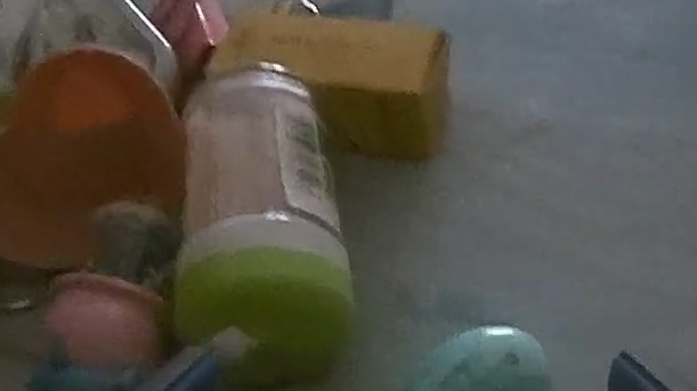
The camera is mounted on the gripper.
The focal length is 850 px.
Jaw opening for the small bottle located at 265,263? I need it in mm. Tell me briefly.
39 mm, roughly.
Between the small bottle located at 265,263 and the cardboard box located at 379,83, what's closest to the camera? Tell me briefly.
The small bottle is in front.
